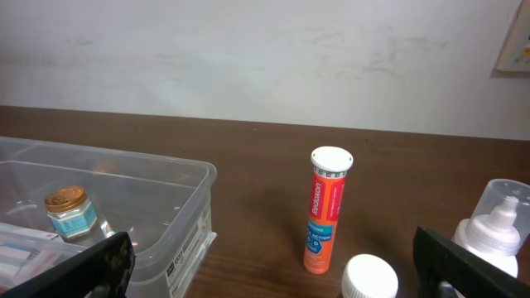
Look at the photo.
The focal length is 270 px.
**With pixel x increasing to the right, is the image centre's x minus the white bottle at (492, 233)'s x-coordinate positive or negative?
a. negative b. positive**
a

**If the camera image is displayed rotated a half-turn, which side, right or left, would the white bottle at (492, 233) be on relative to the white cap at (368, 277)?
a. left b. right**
a

